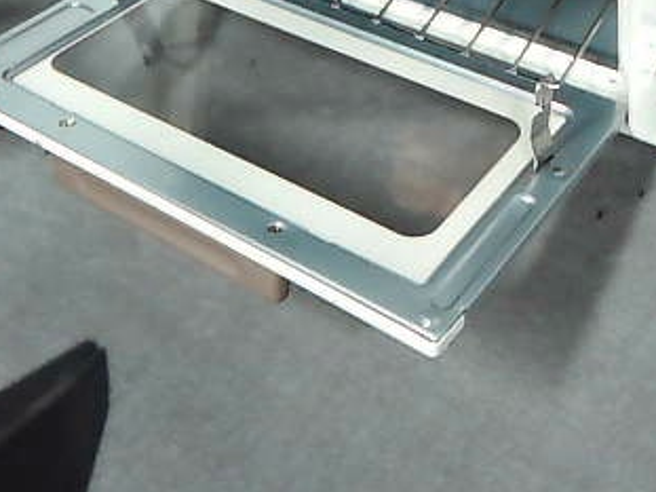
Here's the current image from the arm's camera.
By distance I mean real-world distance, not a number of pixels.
Please determine how far apart point [606, 465] and point [357, 269] are. Roughly is fine. Say it as you would aloud. Answer: one hundred thirty millimetres
What is the direct line distance between point [148, 159] and point [560, 62]? Roughly is fine. Say it as you would aloud. Answer: one hundred eighty-seven millimetres
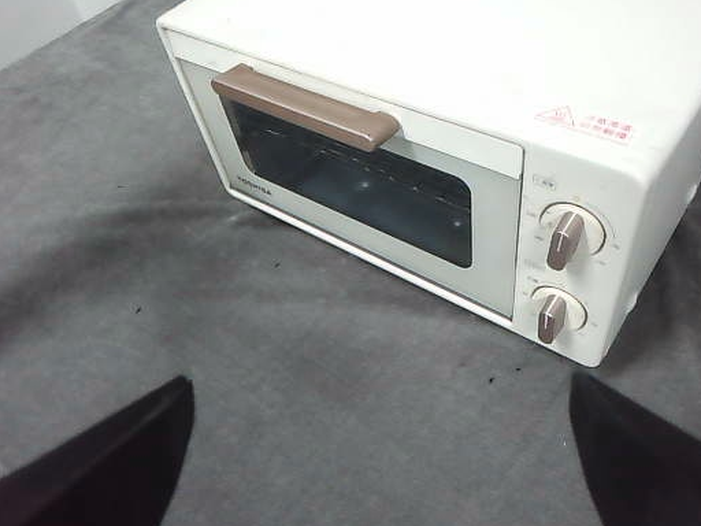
Please determine how far apart point [129, 333] and the oven at [481, 111] are. Roughly is fine. Say it as you would aloud. Answer: three hundred fifty-three millimetres
What is the direct line distance between point [275, 277] and point [141, 332]? Roughly is fine. Say it as you would aloud. Answer: one hundred nineteen millimetres
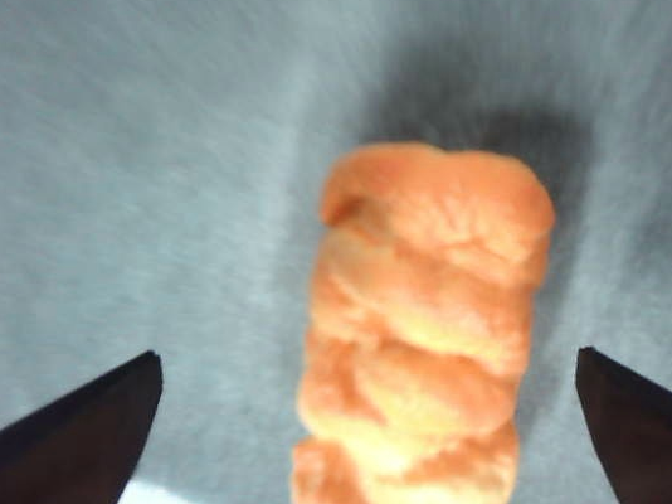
Please determine how far apart the golden-orange bread at [422, 334] and point [58, 30] are. Roughly is fine. Say it as you would aloud. Answer: one hundred fifty-five millimetres
What is the direct line distance between point [360, 234] and point [64, 306]? Roughly is fine. Say it as you would aloud. Answer: one hundred thirty-two millimetres
